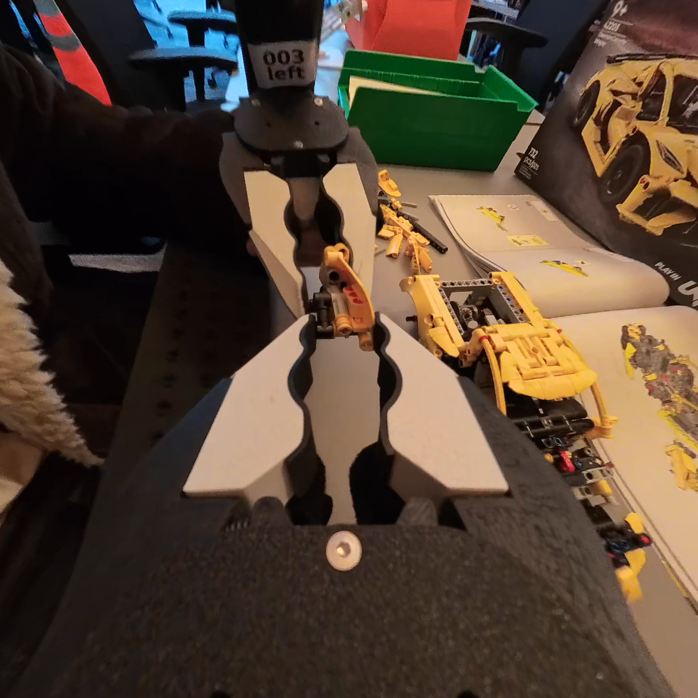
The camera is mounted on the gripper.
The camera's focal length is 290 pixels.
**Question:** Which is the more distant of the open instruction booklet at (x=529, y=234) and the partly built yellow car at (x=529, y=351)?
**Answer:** open instruction booklet

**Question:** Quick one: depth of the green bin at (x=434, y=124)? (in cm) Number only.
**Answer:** 45.7

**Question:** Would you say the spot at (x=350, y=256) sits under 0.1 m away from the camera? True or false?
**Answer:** false

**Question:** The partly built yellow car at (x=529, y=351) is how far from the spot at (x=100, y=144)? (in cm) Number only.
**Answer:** 41.5

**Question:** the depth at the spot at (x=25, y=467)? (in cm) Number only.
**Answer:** 20.0

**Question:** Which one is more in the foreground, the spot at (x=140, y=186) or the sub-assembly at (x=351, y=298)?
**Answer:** sub-assembly at (x=351, y=298)

